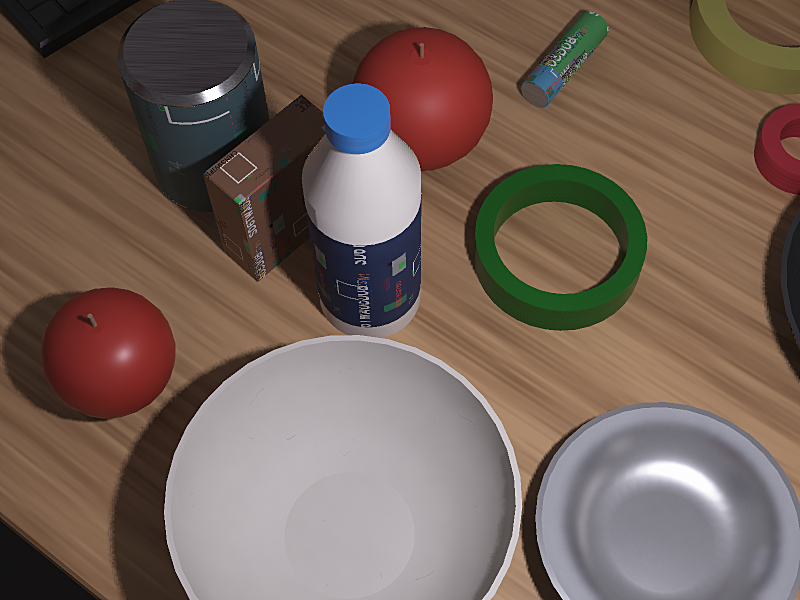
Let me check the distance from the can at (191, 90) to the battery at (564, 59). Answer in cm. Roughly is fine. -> Estimated: 25 centimetres.
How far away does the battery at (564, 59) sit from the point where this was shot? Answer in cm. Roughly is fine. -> 75 centimetres.
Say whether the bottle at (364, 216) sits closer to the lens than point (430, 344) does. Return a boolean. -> true
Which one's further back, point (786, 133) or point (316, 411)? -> Point (786, 133), it's more distant.
